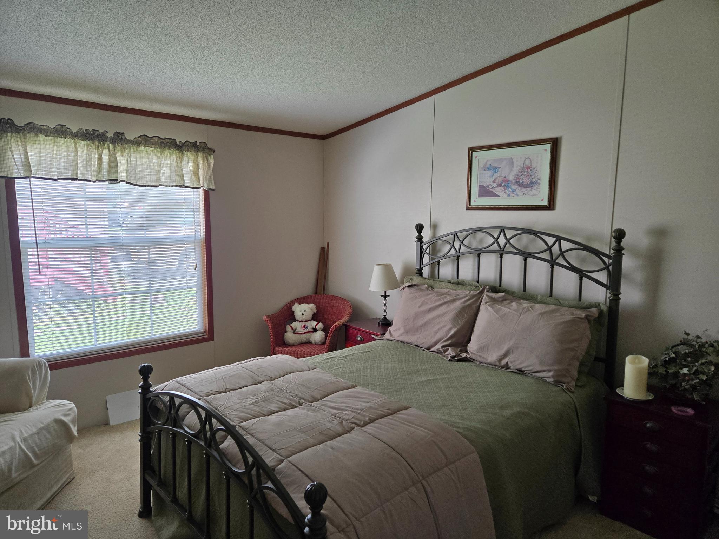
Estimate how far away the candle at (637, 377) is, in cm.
226.8
